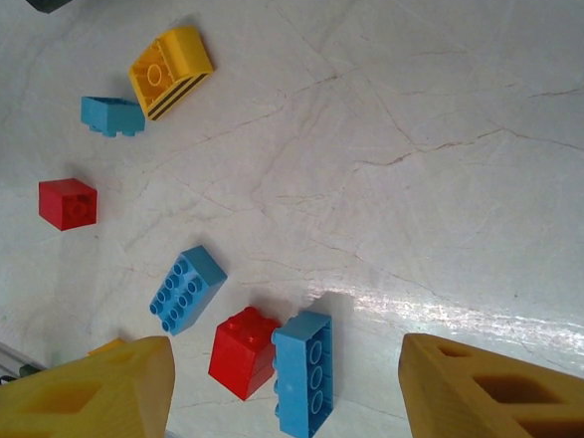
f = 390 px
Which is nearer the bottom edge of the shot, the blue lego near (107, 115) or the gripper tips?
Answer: the gripper tips
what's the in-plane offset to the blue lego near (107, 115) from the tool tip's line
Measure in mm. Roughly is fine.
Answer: left: 119, up: 13
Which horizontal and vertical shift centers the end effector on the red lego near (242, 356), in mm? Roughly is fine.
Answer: left: 24, down: 109
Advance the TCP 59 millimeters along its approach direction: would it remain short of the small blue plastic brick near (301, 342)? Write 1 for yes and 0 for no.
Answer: 1
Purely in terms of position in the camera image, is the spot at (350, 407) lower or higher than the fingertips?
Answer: lower
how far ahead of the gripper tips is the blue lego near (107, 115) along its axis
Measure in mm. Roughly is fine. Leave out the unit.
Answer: 197
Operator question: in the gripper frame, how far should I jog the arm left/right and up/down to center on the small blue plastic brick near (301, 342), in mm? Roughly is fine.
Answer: right: 10, down: 81
